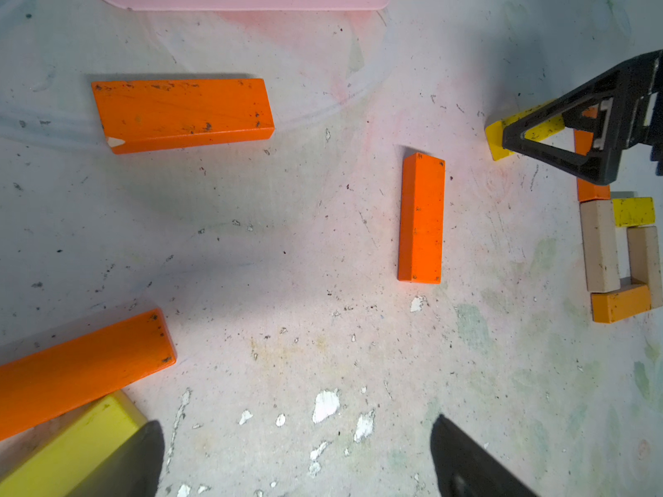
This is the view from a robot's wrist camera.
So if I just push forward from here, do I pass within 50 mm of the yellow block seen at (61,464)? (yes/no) No.
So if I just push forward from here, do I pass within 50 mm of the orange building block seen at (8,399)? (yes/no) No.
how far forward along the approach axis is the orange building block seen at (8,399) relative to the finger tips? 22 mm.
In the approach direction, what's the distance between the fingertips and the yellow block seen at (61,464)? 13 mm.
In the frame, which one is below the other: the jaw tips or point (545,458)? Point (545,458).
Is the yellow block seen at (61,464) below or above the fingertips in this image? Below.
